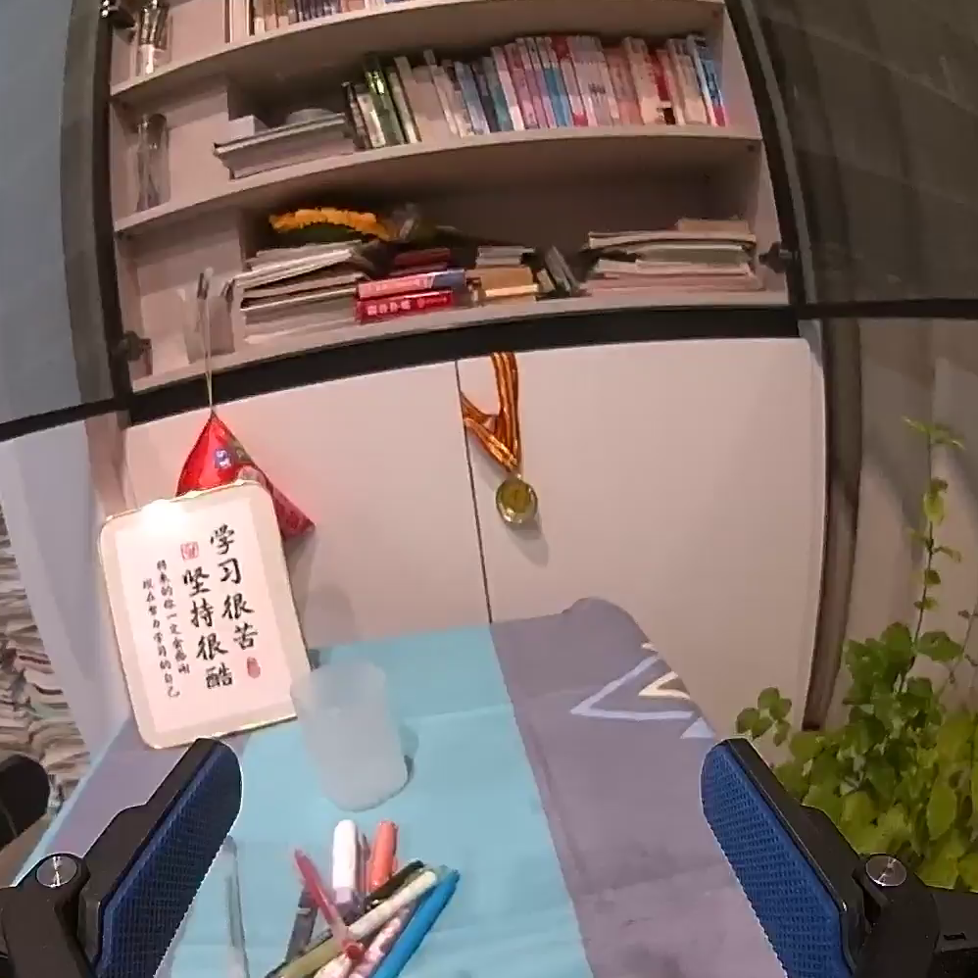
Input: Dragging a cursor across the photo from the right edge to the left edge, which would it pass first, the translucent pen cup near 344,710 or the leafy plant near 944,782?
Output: The leafy plant.
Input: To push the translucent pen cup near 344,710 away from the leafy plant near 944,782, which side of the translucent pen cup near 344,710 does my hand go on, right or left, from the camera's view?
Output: Right.
